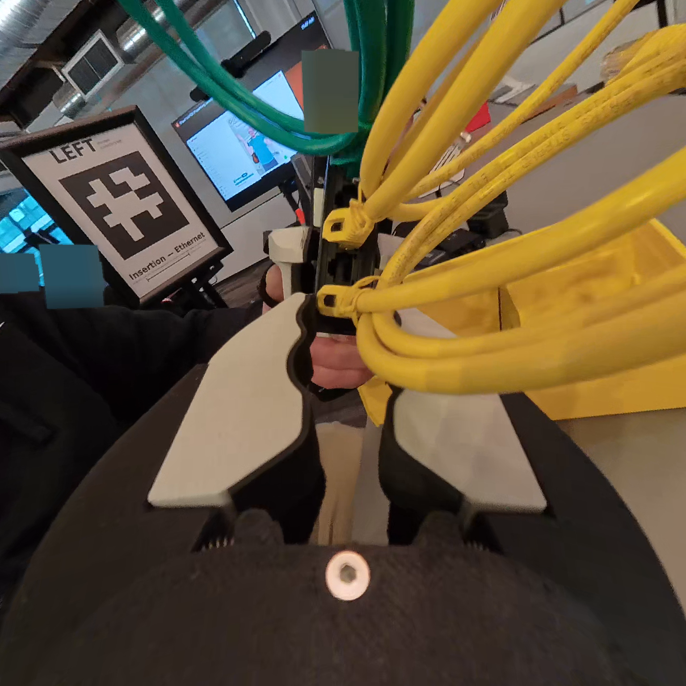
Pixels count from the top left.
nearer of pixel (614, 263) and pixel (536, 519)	pixel (536, 519)
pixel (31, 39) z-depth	112 inches
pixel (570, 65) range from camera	5 inches
